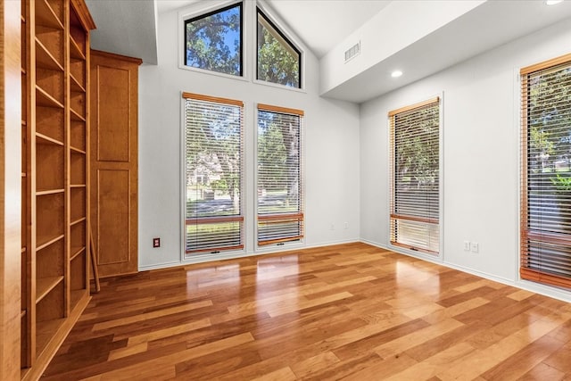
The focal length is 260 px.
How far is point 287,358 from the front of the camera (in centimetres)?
167

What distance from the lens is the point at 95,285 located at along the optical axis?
2.76 m

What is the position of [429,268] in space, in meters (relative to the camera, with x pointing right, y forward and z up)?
(1.89, 3.44, -1.02)

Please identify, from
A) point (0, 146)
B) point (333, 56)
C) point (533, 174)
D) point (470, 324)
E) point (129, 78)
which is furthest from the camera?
point (333, 56)

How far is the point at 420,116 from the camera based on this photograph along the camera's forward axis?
153 inches

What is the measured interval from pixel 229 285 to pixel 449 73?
3.85 meters

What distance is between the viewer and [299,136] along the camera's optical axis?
447 centimetres

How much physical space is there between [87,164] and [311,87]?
3.46m

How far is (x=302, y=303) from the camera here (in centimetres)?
241

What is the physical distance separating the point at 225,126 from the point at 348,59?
2059mm

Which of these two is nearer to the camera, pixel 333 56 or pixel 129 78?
pixel 129 78

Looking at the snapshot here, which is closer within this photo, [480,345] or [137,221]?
[480,345]

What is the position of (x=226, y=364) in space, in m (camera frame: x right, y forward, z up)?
(-0.36, 1.61, -1.07)

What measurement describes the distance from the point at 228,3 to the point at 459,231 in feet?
15.0

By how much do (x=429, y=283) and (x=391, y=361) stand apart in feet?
5.21

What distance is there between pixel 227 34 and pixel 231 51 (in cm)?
25

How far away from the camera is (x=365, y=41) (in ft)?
11.6

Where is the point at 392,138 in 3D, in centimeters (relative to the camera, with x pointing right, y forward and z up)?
(176, 433, 85)

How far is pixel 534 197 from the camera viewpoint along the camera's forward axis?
2.70m

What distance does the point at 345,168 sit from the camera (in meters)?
4.91

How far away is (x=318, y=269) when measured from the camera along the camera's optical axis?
3.40 metres

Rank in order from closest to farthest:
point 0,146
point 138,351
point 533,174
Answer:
point 0,146 < point 138,351 < point 533,174

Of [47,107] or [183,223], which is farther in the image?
[183,223]
